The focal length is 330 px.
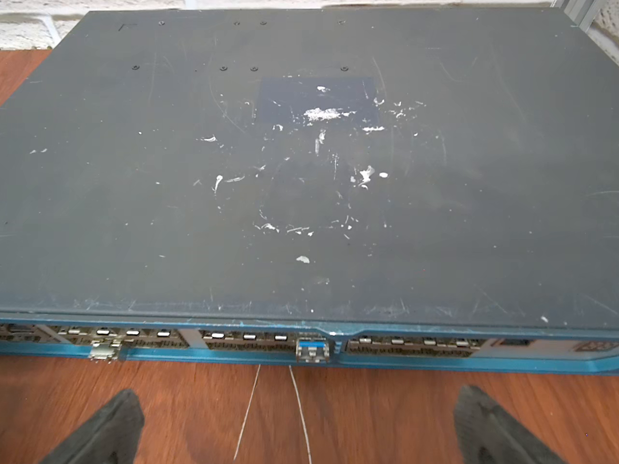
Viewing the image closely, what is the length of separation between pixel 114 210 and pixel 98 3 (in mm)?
321

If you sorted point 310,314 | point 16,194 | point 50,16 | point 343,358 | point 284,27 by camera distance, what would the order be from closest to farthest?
1. point 310,314
2. point 343,358
3. point 16,194
4. point 284,27
5. point 50,16

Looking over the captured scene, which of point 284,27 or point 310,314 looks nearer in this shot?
point 310,314

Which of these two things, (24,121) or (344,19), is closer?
(24,121)

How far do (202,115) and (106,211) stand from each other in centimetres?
8.7

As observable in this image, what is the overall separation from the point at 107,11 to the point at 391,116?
12.43 inches

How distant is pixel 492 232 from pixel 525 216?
0.022 meters

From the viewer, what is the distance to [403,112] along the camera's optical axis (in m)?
0.220

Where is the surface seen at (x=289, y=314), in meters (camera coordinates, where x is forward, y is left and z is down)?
(0.138, 0.009, 0.032)

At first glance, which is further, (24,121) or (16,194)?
(24,121)

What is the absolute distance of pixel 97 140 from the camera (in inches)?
8.04

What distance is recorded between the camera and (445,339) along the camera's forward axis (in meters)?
0.139

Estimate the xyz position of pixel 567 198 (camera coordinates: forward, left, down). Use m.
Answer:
(0.177, -0.137, -0.017)

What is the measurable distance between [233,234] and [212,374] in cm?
6.7

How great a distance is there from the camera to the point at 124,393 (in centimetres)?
9.1

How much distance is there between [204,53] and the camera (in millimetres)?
270

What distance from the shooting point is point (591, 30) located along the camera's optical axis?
0.324 metres

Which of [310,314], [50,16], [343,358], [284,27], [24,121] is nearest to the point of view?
[310,314]

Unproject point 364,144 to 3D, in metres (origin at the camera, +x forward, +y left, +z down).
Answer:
(0.201, -0.034, -0.051)

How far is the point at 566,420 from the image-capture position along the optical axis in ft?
0.515

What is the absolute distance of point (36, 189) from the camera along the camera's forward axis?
0.589 ft

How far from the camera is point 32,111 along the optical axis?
0.224 metres

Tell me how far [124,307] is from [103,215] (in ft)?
0.184
